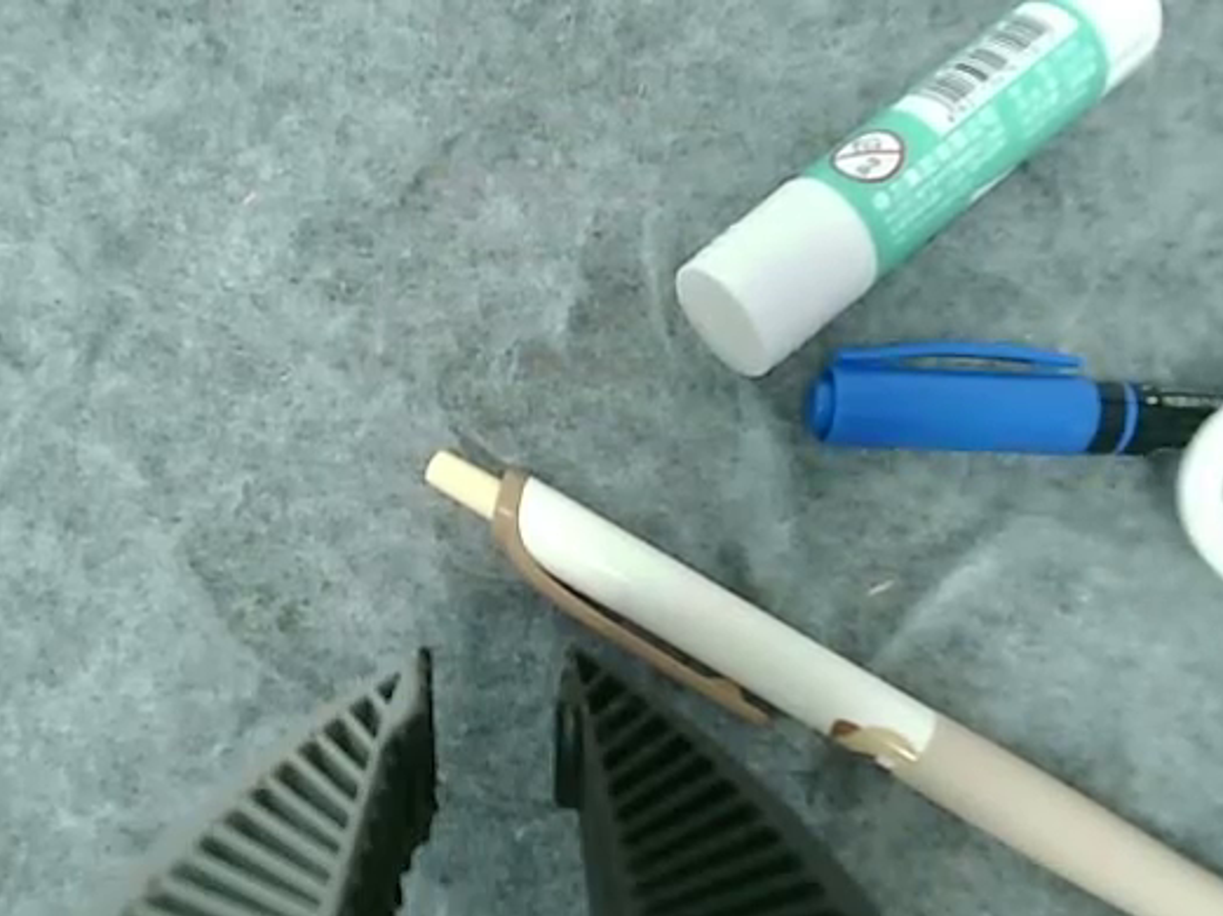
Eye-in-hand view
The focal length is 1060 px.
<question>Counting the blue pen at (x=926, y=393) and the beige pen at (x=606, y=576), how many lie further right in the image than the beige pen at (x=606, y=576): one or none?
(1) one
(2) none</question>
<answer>1</answer>
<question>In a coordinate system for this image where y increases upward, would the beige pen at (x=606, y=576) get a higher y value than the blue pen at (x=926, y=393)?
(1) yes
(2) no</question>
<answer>2</answer>
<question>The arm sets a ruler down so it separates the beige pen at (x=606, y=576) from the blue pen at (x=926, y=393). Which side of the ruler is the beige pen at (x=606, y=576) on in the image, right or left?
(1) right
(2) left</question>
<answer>2</answer>
